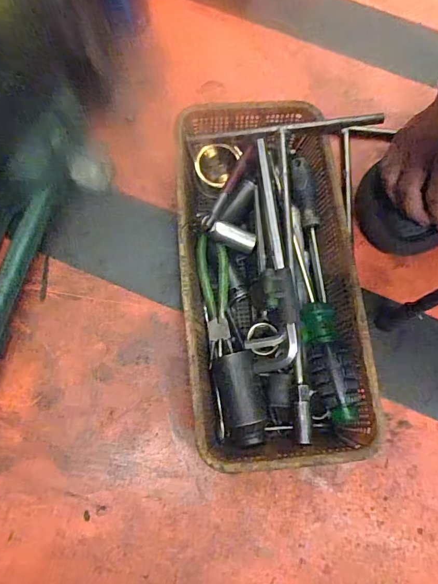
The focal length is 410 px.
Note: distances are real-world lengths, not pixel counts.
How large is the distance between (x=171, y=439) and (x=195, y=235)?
0.639 ft

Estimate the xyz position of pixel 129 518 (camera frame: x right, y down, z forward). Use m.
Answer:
(-0.080, 0.202, 0.370)

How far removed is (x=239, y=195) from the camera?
438 mm

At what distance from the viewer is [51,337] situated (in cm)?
41.4

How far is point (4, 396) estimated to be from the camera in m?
0.393

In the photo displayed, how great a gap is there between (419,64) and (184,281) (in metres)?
0.450

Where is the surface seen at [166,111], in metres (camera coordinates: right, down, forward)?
(-0.063, -0.219, 0.502)

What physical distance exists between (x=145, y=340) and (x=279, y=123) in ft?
0.880

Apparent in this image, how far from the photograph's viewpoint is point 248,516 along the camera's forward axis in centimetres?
37.7

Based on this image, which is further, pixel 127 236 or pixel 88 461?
pixel 127 236

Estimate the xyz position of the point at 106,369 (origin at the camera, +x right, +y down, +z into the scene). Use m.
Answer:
(-0.111, 0.076, 0.409)

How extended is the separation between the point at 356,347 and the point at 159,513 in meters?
0.230

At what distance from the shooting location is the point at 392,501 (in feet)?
1.273

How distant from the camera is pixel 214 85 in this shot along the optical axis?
518 mm

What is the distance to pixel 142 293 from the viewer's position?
436 mm

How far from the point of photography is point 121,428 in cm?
39.3

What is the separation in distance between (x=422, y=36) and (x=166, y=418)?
587 mm

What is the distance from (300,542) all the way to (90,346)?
0.873 ft

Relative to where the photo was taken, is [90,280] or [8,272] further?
[90,280]

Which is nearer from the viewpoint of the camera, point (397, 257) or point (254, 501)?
point (254, 501)

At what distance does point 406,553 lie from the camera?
37.4cm
